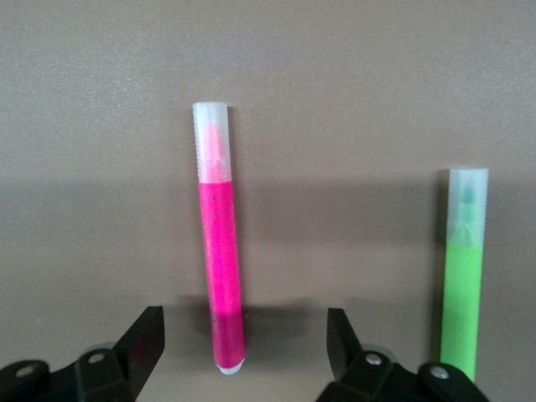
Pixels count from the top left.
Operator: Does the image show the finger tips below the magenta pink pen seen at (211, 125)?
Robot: yes
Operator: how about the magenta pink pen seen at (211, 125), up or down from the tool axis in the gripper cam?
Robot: up
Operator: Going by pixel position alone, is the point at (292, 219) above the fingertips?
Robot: yes
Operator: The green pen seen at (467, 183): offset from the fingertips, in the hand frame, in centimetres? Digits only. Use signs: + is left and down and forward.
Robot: (-10.0, -7.0, -1.2)
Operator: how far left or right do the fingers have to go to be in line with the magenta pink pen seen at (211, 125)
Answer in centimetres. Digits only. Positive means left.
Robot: +1.5
